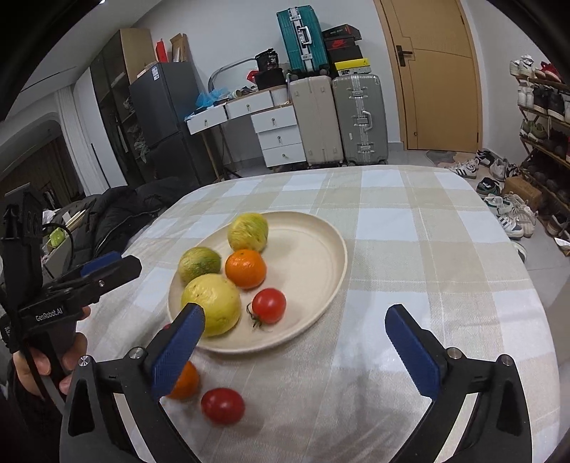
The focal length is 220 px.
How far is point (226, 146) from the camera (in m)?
2.661
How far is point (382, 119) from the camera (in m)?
1.509
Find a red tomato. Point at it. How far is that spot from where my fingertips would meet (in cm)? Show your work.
Where the fingertips would meet: at (297, 306), depth ~ 12.9 cm
Red tomato: at (269, 305), depth ~ 18.6 cm
Forward = object depth - fingertip depth = 18.6 - 12.9 = 5.7 cm
Right of the fingertips ~ -2.4 cm
Down from the fingertips ~ 1.5 cm
Total distance = sqrt(forward**2 + right**2 + down**2) = sqrt(5.7**2 + (-2.4)**2 + 1.5**2) = 6.4 cm
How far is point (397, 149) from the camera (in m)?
2.346
